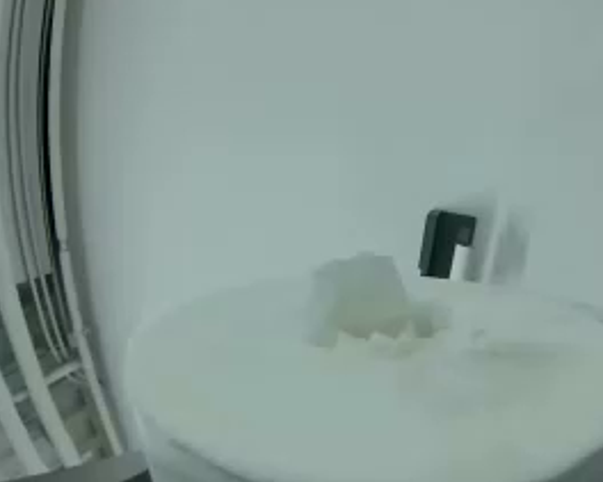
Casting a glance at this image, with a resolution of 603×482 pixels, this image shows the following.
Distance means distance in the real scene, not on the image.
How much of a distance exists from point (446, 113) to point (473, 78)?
59 millimetres

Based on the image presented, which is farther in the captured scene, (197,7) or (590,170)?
(197,7)

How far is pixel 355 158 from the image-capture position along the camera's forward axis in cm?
52.4

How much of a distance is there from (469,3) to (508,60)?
10.1cm

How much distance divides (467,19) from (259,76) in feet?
1.218

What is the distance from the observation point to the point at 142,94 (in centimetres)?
85.7

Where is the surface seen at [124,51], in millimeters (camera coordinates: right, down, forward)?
(-513, -528, 901)

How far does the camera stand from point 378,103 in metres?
0.488

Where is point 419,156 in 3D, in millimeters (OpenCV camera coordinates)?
(162, -122, 462)

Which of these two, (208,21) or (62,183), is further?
(62,183)

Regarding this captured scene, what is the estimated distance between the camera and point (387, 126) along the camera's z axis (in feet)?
1.589

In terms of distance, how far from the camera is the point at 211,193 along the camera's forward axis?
2.406ft

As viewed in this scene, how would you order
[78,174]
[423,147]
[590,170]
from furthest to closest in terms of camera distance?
[78,174], [423,147], [590,170]

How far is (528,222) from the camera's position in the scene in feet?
1.253

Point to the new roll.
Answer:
(387, 391)

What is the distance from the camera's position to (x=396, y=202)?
1.615 feet

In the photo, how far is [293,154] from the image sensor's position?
0.594 metres

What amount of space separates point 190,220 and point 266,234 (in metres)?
0.230
